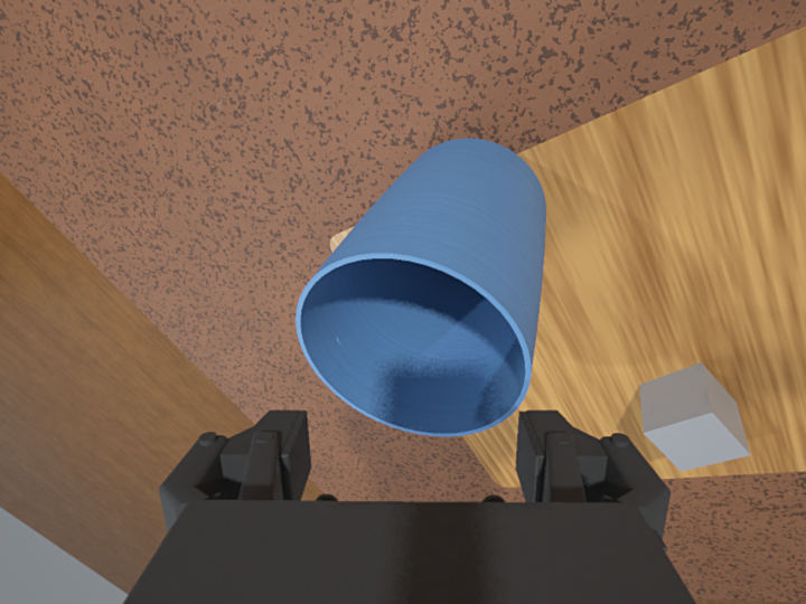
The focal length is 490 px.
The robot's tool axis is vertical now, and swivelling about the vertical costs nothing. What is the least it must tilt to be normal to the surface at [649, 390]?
About 90°

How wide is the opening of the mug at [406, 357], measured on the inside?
About 89 millimeters

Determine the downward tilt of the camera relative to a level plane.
About 48°

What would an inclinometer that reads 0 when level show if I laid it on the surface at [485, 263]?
About 89°

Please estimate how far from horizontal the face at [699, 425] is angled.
About 0°

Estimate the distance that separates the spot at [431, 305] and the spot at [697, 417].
About 158 millimeters

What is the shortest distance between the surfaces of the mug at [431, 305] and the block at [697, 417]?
About 116 millimeters

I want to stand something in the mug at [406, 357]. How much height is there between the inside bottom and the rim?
About 116 millimeters

